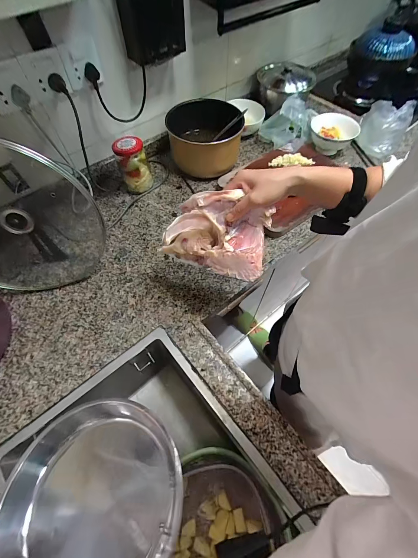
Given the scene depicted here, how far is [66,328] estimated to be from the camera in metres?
0.585

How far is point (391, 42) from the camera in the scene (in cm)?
89.1

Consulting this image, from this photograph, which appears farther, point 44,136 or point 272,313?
point 272,313

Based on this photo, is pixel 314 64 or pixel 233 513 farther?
pixel 314 64

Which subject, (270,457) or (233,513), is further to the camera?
(233,513)

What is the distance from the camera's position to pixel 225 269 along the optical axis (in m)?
0.447

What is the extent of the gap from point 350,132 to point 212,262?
0.821 meters

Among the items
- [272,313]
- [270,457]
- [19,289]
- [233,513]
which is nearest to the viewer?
[270,457]

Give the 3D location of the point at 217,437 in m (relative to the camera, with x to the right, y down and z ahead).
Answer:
(0.023, 0.430, 0.691)

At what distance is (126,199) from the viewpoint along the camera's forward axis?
2.621 ft

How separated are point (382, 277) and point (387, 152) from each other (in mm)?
863

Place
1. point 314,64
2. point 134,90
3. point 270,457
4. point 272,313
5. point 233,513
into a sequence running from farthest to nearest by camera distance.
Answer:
point 272,313 → point 314,64 → point 134,90 → point 233,513 → point 270,457

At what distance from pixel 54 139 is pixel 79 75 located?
0.543ft

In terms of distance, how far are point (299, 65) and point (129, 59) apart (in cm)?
64.6

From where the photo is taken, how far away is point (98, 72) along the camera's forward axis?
0.639m

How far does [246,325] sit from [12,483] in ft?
3.673

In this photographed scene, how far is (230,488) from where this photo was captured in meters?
0.560

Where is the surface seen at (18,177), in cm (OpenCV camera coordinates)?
(-47.6, -25.4, 63.6)

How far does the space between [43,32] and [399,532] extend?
939 millimetres

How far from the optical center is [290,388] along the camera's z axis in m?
0.509

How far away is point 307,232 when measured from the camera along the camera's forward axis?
0.714 m

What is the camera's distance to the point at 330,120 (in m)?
0.882

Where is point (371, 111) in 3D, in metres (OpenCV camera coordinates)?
(0.541, -0.559, 0.851)
